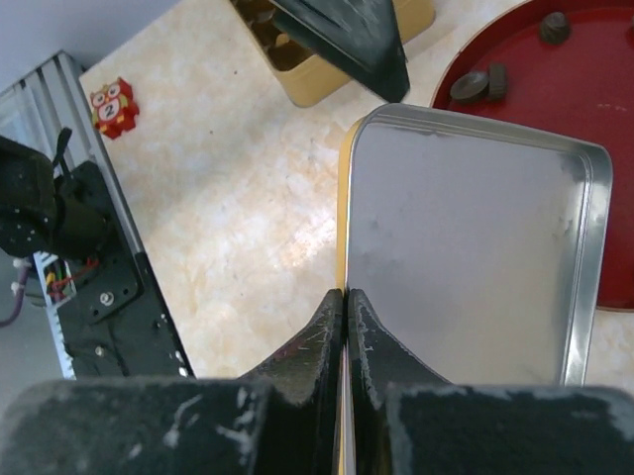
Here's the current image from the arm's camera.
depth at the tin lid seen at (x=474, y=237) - 18.1 centimetres.
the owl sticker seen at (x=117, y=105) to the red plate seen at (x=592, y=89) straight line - 52.4 centimetres.
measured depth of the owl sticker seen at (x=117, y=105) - 54.6 centimetres.
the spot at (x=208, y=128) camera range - 50.9 centimetres.
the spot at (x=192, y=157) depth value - 50.4 centimetres.
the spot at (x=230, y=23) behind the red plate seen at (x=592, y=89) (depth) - 18.7 centimetres.
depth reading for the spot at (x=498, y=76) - 37.3 centimetres.
